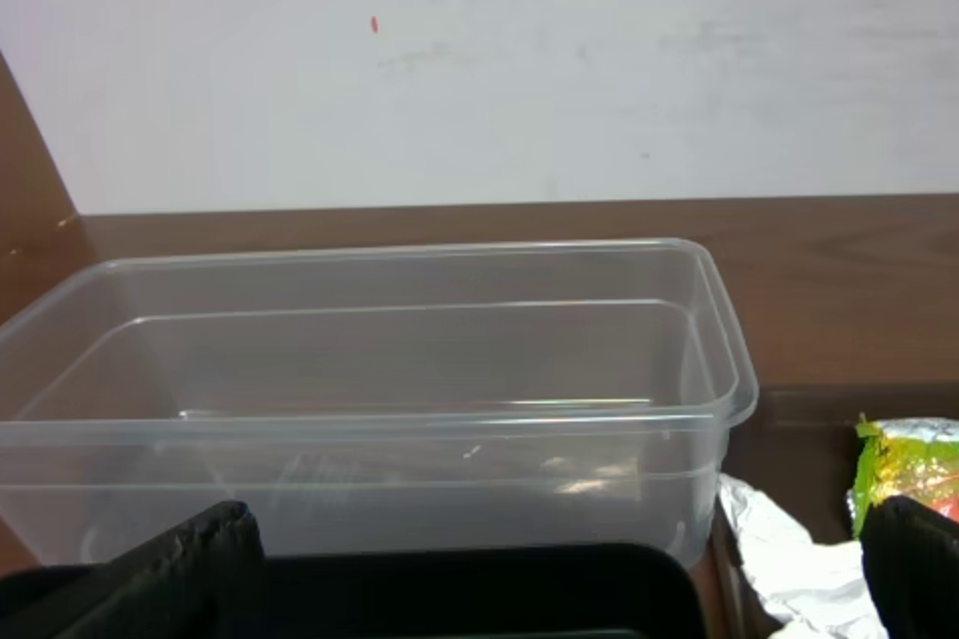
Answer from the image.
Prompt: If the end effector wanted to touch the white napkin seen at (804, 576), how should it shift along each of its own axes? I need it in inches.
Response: right 3.8 / down 5.2 / forward 4.3

